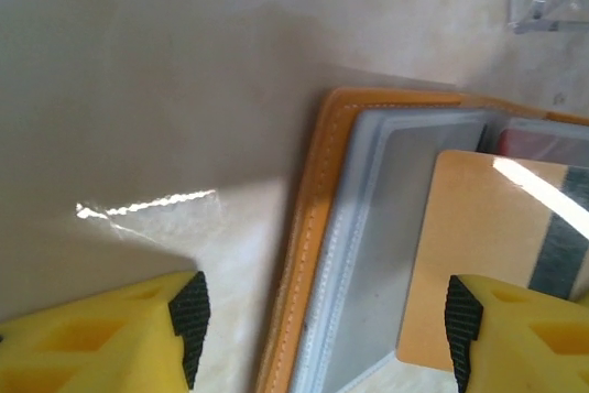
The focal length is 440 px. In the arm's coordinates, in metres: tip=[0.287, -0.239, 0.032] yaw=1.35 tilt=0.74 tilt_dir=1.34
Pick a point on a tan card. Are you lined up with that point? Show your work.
Tan card: at (534, 225)
Spot straight below the gripper: (286, 259)
Error right in the picture ≈ 0.066 m
Error up in the picture ≈ -0.007 m, after correcting for the viewing angle (in raw pixels, the point is above the landing spot)
Picture right, in the arm's axes = (cos(yaw), sin(yaw)) = (cos(1.35), sin(1.35)) = (0.219, 0.976)
Picture up, in the arm's axes = (-sin(yaw), cos(yaw)) = (-0.976, 0.219)
Move = error right × picture right + error up × picture up = 0.066 × (0.219, 0.976) + (-0.007) × (-0.976, 0.219) = (0.021, 0.063) m
New position = tip + move = (0.287, -0.239) + (0.021, 0.063) = (0.308, -0.176) m
Distance to move = √(0.021² + 0.063²) = 0.066 m
Lined up (within 0.02 m)? 0.066 ≥ 0.02, so no
